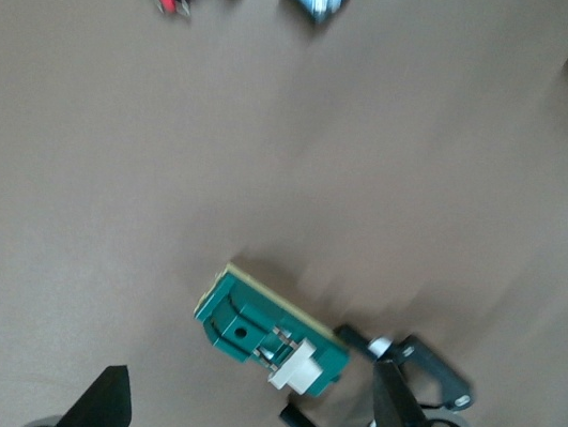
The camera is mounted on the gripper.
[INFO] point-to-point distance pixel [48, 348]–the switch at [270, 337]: 7in
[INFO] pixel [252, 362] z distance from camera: 14in
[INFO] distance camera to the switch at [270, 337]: 12in
